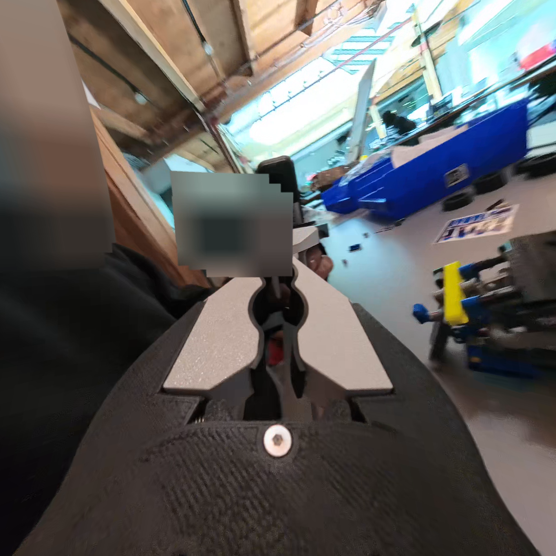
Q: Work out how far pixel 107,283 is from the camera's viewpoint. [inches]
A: 10.3in.
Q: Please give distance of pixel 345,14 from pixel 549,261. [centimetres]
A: 623.0cm.
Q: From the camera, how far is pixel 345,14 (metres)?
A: 4.124m.
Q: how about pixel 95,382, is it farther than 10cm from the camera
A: Yes.
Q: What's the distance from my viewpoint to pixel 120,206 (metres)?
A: 0.703m.
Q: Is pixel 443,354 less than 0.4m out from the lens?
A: Yes.
